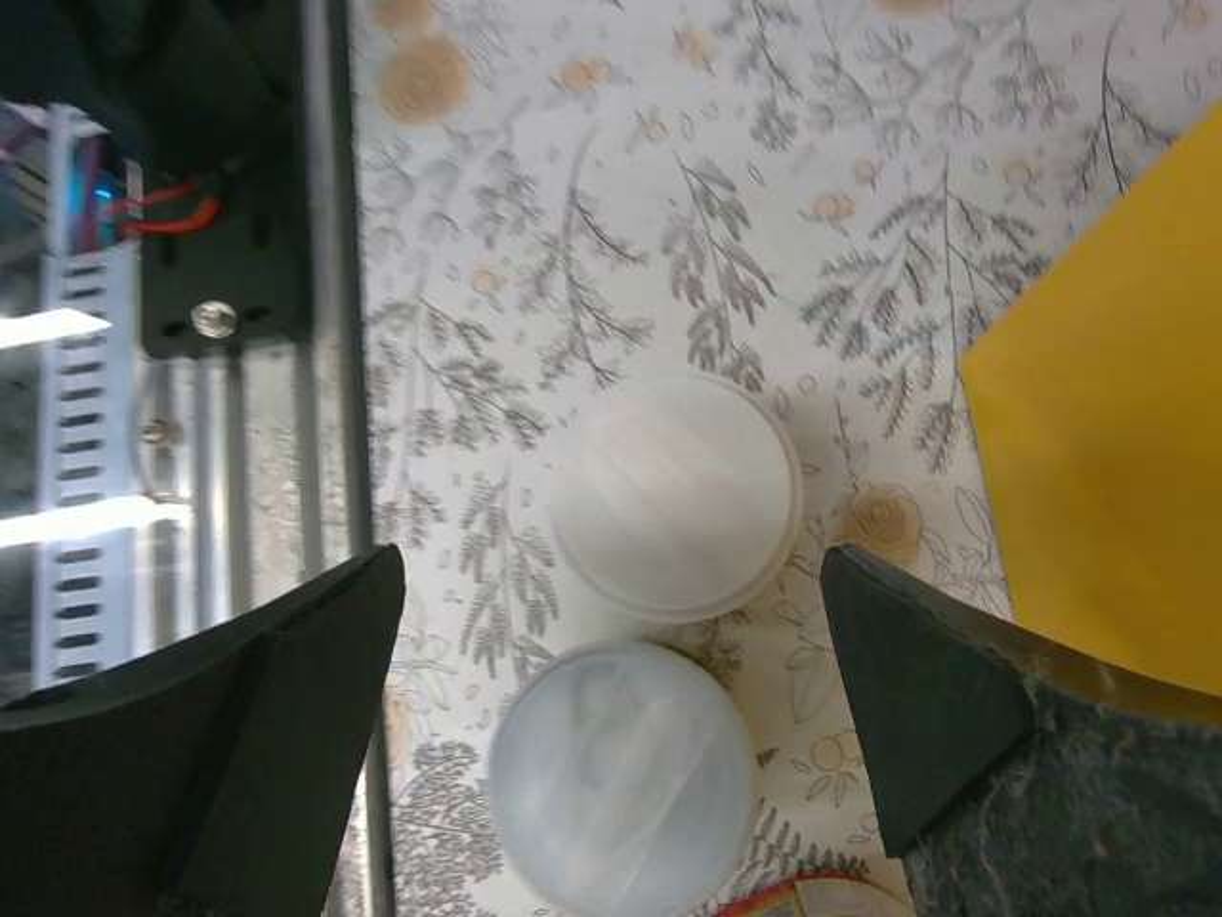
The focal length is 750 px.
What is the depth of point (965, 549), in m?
0.250
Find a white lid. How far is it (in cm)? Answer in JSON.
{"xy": [676, 497], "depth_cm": 18.9}
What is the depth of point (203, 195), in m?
0.299
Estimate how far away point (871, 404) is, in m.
0.262
